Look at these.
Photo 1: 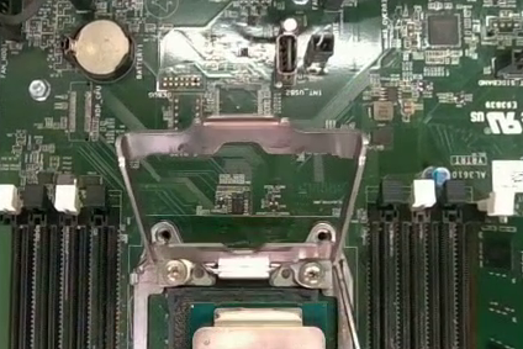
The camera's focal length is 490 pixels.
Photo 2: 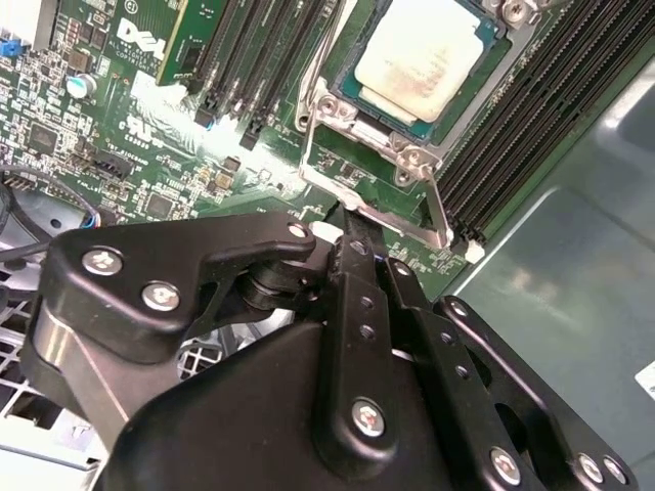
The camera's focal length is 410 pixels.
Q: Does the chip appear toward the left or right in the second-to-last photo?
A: right
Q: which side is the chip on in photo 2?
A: left
